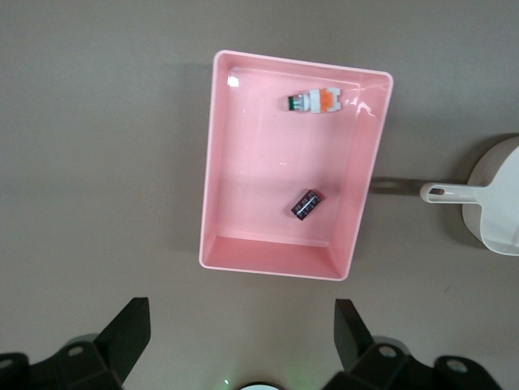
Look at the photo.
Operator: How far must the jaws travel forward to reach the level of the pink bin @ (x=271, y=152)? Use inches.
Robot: 15.4 in
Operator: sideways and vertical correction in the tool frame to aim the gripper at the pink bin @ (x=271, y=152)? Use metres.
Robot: 0.026 m to the right, 0.108 m up
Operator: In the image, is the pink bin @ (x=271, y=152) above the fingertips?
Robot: yes
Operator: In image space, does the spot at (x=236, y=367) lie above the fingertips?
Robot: no
